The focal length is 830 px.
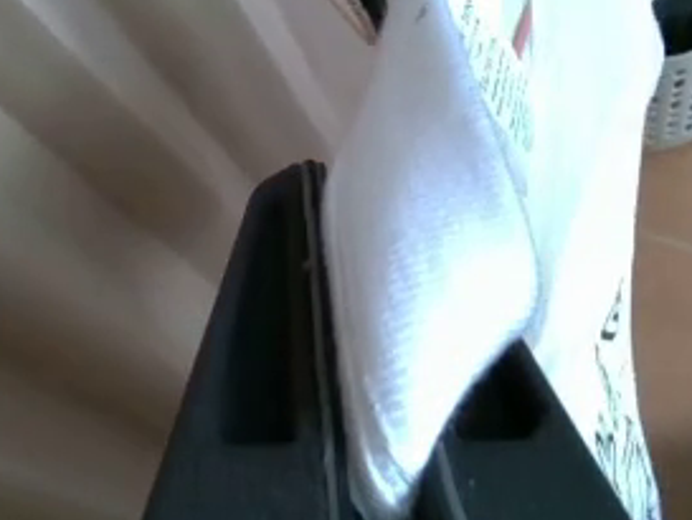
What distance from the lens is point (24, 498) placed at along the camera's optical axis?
3.227ft

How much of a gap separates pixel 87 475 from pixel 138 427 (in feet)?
0.36

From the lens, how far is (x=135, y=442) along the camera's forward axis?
1.17m

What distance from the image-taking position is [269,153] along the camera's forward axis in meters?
1.16

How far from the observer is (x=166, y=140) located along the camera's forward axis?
0.95m

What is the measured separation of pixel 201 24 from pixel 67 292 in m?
0.34

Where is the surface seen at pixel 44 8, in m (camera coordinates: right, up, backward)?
(-0.276, 0.231, -0.729)

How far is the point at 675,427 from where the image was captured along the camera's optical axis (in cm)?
127.2

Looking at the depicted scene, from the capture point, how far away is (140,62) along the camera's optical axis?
866mm

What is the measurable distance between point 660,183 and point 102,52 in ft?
3.29

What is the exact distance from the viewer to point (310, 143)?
49.01 inches

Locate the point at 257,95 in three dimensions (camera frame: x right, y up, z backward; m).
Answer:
(-0.118, 0.219, -1.080)

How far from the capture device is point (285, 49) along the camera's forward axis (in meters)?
1.09

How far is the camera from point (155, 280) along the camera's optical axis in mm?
1039

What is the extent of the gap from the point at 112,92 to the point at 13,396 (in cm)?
36.4

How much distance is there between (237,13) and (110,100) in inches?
8.39

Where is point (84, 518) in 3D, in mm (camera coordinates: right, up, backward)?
(-356, -352, -1111)
